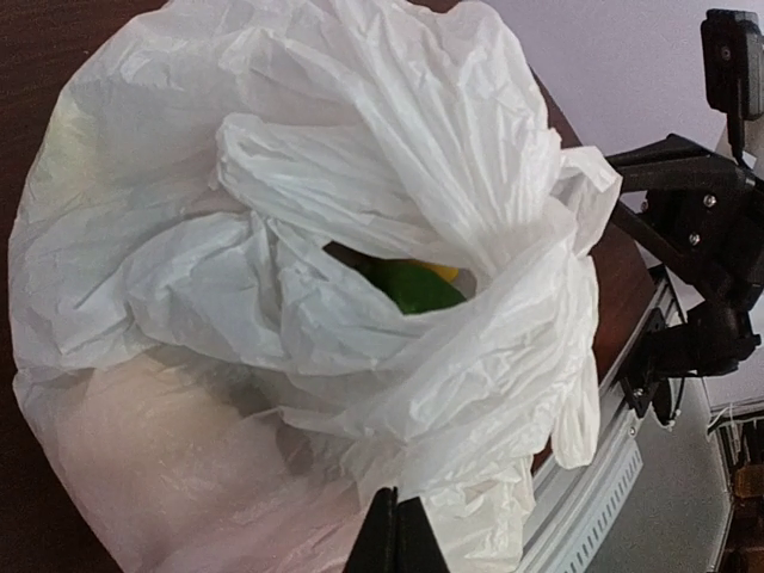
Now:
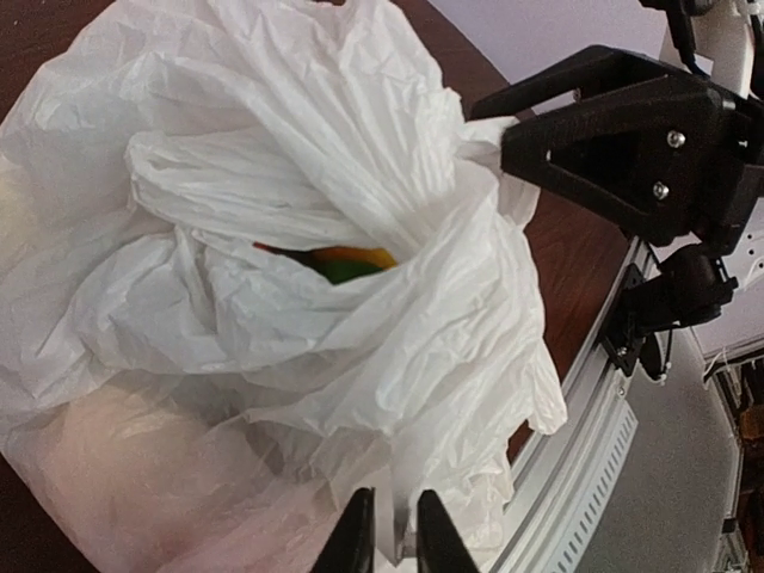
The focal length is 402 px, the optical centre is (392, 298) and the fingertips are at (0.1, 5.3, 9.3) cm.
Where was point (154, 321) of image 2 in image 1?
[218, 302]
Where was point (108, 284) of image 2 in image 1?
[173, 254]
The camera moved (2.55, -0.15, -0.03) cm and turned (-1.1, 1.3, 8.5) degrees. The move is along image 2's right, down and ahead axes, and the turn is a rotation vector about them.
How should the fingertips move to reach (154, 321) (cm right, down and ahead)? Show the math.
Same point in image 1: (218, 302)
Lens distortion: too large to triangulate
Depth ≈ 12.3 cm
Right of the camera ≈ -8.3 cm
Down from the camera ≈ 0.8 cm
From the fingertips = (right, down, depth) - fingertips = (-8.3, 0.8, 12.3) - (0.1, 5.3, 9.3) = (-8.4, -4.5, 3.0) cm
Between the fingers? no
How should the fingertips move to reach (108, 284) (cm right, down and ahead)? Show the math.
Same point in image 1: (173, 254)
Lens distortion: too large to triangulate
Depth ≈ 12.3 cm
Right of the camera ≈ -10.5 cm
Down from the camera ≈ -0.5 cm
From the fingertips = (right, down, depth) - fingertips = (-10.5, -0.5, 12.3) - (0.1, 5.3, 9.3) = (-10.6, -5.8, 3.0) cm
Between the fingers? no
